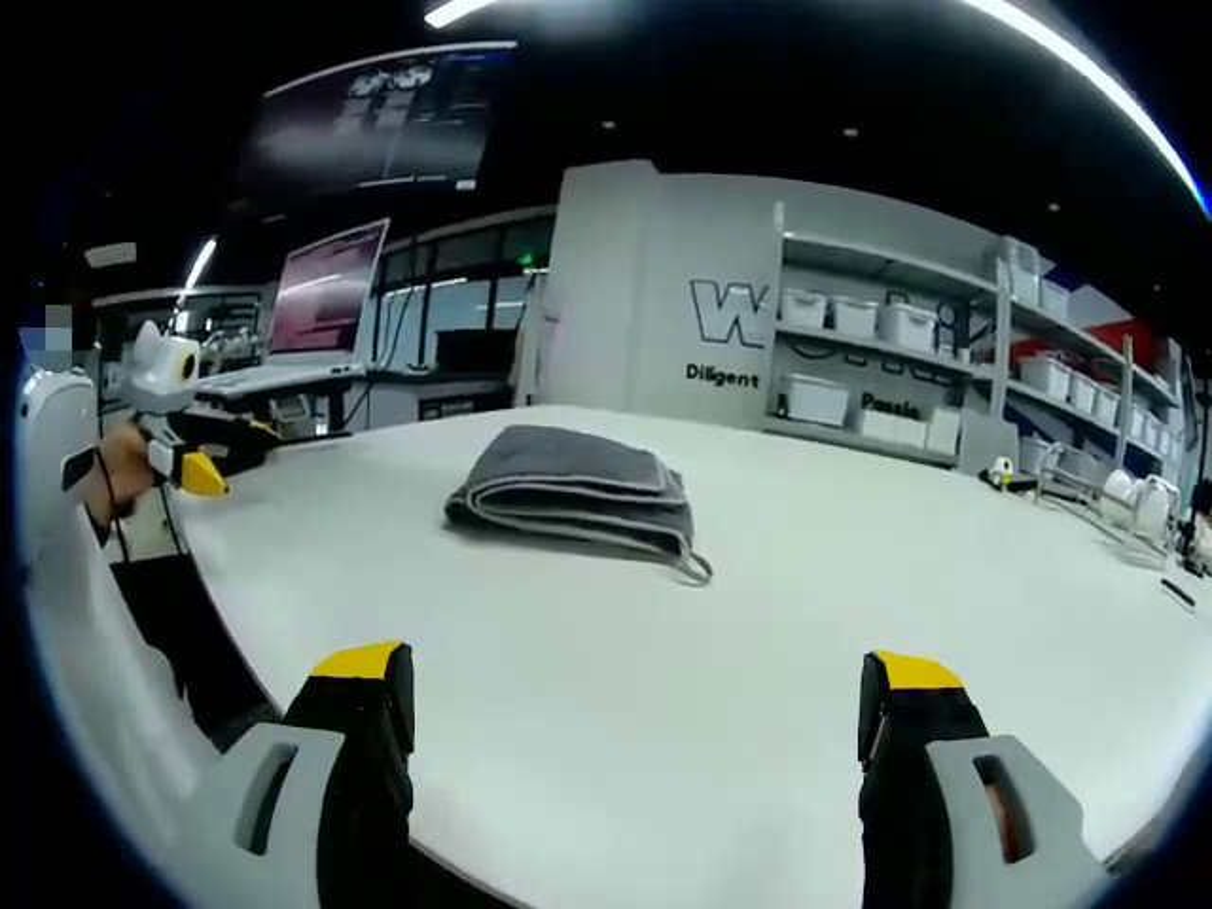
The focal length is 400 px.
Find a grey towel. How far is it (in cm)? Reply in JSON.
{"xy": [550, 481], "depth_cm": 29.8}
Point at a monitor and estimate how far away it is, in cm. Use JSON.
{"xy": [326, 283], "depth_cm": 49.7}
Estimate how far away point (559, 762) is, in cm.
12.2
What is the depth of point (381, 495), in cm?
36.5
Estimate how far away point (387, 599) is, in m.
0.205
